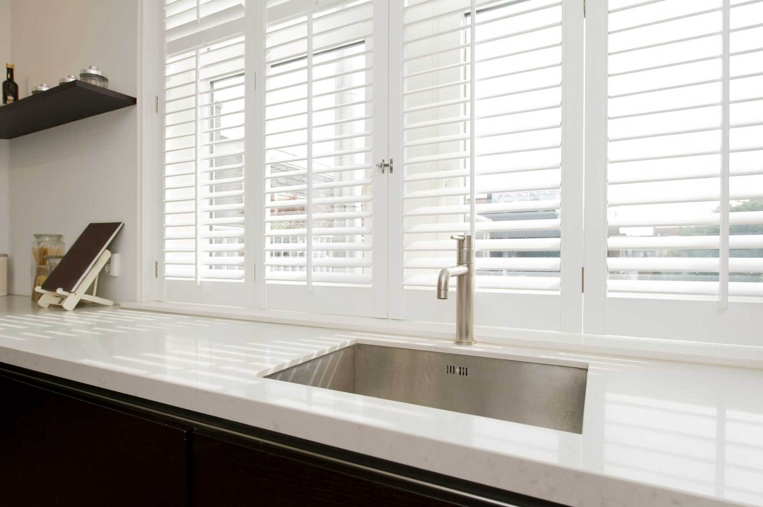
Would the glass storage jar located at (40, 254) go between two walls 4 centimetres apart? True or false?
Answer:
false
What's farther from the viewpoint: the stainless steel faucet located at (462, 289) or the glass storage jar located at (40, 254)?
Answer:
The glass storage jar.
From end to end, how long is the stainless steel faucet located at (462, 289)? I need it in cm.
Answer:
I make the stainless steel faucet located at (462, 289) about 21 centimetres.
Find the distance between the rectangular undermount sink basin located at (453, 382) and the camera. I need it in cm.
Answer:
100 centimetres or so.
